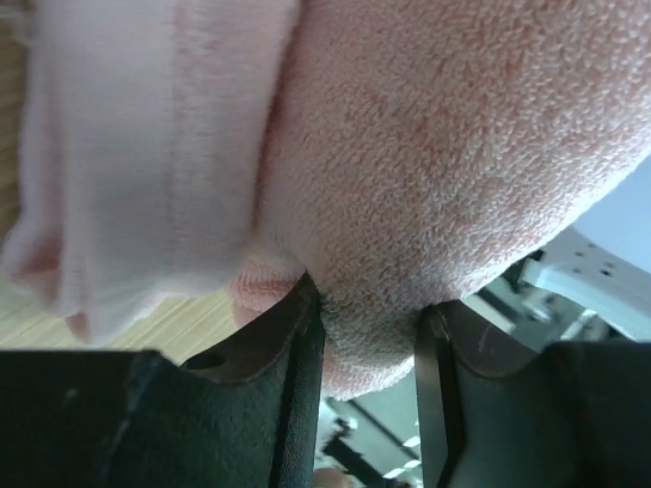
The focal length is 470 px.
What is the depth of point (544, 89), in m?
0.081
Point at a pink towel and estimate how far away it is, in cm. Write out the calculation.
Position in the image: (479, 68)
Endpoints: (22, 155), (645, 155)
Apparent size = 645 - 22 = 623 px
Real size ≈ 12.0 cm
Distance from the camera = focal length * real size / apparent size = 470 * 12.0 / 623 = 9.1 cm
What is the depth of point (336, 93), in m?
0.099
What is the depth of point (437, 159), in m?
0.093
